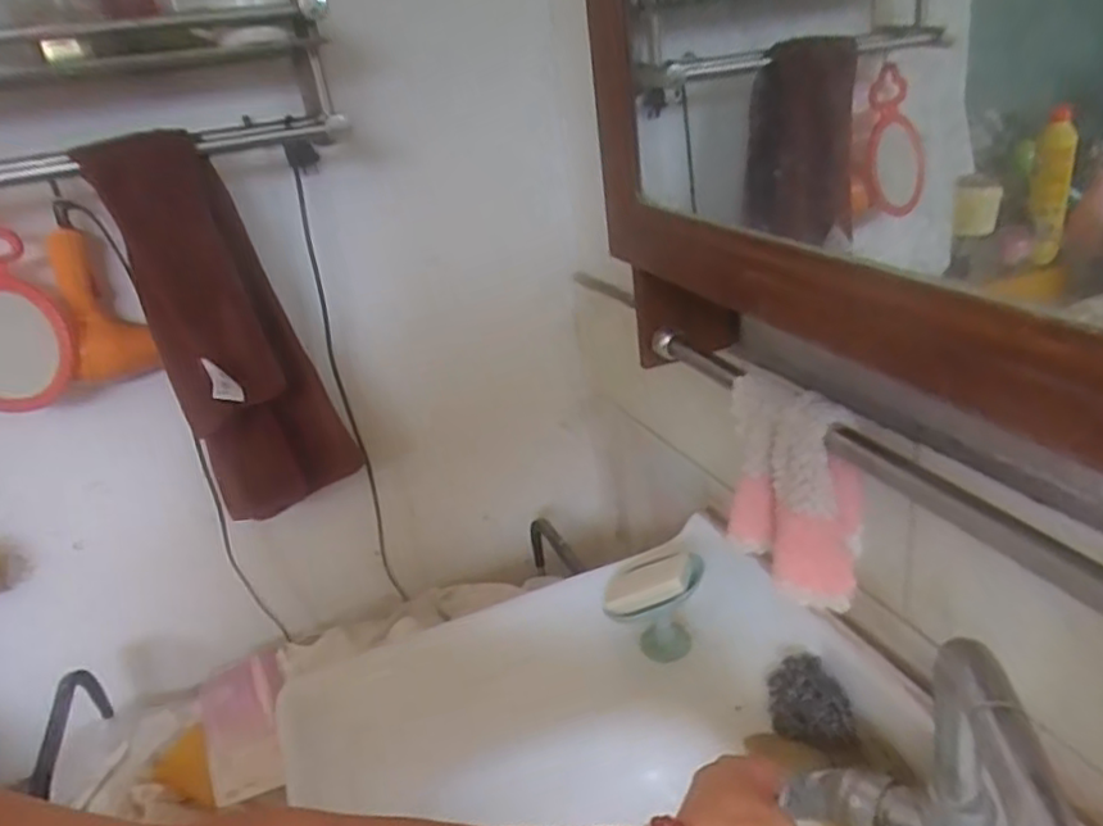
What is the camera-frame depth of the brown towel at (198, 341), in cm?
74.2
